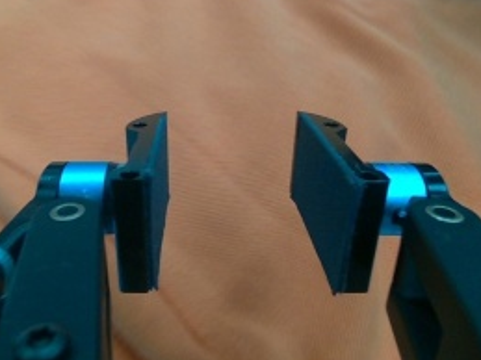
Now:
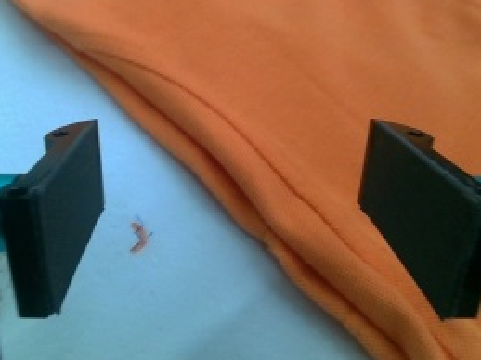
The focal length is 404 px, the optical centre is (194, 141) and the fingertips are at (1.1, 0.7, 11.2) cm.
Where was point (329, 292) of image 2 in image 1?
out of view
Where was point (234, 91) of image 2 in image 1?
[62, 147]
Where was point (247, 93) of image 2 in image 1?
[78, 147]
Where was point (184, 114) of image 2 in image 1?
out of view
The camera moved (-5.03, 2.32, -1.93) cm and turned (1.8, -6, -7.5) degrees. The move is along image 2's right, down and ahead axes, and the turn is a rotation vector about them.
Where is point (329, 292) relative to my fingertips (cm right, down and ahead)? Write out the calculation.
In image 1: out of view, so can't triangulate
Estimated depth ≈ 13.5 cm
Right of the camera = (x - centre x) · depth / focal length = (329 - 194) · 13.5 / 404 = 4.5 cm
Down from the camera = (y - centre y) · depth / focal length = (292 - 141) · 13.5 / 404 = 5.0 cm
From the fingertips = (right, down, depth) - fingertips = (4.5, 5.0, 13.5) - (1.1, 0.7, 11.2) = (3.4, 4.3, 2.3) cm
If I closed now, would that point be between the fingertips? no
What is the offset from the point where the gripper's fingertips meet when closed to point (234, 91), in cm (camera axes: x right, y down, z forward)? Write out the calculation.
In image 1: (62, 147)
Lens distortion: small
Corrected for the turn = (62, 147) rotated by (-1.8, 6, 7.5) degrees = (107, 145)
Shift in x = 107 - 234 = -127 px
Pixels from centre = 107 - 194 = -87 px
Depth = (focal length · move right - pixels from centre · move ahead) / shift = (404 · (-5.03) - (-87) · (-1.93)) / (-127) = (-2032.12 - 167.91) / (-127) = -2200.03 / (-127) = 17.3 cm
Right of the camera = (x - centre x) · depth / focal length = (234 - 194) · 17.3 / 404 = 1.7 cm
Down from the camera = (y - centre y) · depth / focal length = (91 - 141) · 17.3 / 404 = -2.1 cm
From the fingertips = (right, down, depth) - fingertips = (1.7, -2.1, 17.3) - (1.1, 0.7, 11.2) = (0.6, -2.8, 6.1) cm
If I closed now, would that point be between the fingertips? no
